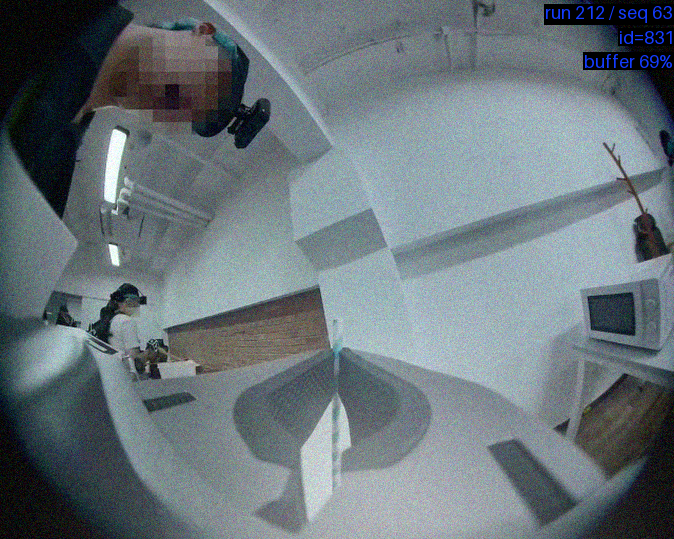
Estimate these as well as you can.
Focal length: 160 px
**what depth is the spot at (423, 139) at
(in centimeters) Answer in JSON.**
{"answer_cm": 75.6}

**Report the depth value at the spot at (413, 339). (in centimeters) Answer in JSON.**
{"answer_cm": 59.6}

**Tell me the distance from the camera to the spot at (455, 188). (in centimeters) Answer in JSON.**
{"answer_cm": 64.3}

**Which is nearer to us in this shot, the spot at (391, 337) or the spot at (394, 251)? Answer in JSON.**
{"answer": "spot at (391, 337)"}

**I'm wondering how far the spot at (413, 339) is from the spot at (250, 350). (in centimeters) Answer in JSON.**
{"answer_cm": 136.2}

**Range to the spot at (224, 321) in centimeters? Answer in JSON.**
{"answer_cm": 148.7}

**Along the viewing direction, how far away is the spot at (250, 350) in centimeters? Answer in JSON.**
{"answer_cm": 124.8}

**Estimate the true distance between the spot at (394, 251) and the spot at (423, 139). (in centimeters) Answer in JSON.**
{"answer_cm": 75.2}

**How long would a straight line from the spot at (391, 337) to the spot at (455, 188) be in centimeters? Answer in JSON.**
{"answer_cm": 78.0}

